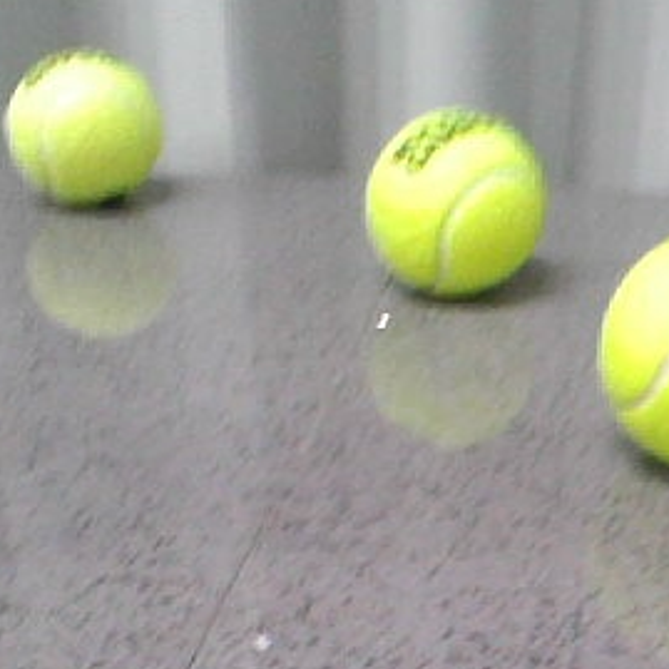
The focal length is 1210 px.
The breadth of the tennis ball near (458, 195) is about 7 cm.
